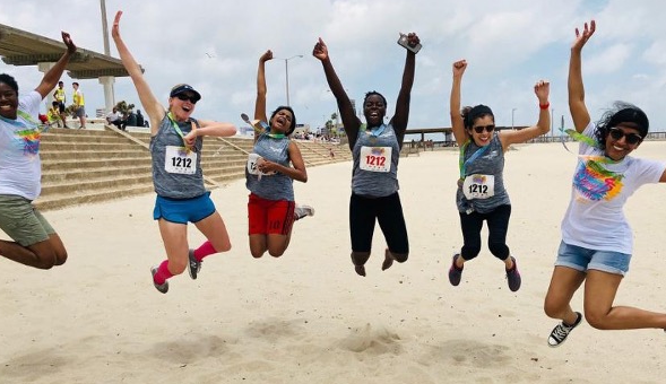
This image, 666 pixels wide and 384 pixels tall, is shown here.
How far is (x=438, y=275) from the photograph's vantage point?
7.16 meters

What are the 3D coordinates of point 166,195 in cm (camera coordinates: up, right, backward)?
(-3, -146, -460)

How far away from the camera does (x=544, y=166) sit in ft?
97.3

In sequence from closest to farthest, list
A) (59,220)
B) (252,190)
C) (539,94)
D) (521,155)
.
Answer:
(539,94)
(252,190)
(59,220)
(521,155)

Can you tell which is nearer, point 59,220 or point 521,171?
point 59,220

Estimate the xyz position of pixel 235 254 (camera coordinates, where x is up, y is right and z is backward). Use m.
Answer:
(-1.03, -1.59, -8.56)

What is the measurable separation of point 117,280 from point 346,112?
4.15 meters

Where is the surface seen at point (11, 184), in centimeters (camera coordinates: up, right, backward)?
(6, -268, -439)

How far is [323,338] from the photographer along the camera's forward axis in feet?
16.5

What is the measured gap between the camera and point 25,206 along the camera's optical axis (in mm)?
4429

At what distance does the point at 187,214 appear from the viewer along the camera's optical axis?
15.4 feet

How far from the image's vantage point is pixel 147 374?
14.0 feet

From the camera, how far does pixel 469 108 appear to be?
16.3 ft

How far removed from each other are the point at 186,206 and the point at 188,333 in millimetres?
1393

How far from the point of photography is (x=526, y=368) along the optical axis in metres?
4.28

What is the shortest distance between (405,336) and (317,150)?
38589mm

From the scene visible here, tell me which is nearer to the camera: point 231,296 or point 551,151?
point 231,296

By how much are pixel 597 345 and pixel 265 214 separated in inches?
136

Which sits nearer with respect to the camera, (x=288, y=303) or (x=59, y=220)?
(x=288, y=303)

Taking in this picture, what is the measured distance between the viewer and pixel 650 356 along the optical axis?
4.44m

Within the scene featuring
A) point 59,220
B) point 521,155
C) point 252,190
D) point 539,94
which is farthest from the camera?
point 521,155

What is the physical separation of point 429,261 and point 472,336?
9.67ft

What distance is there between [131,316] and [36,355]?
111 centimetres
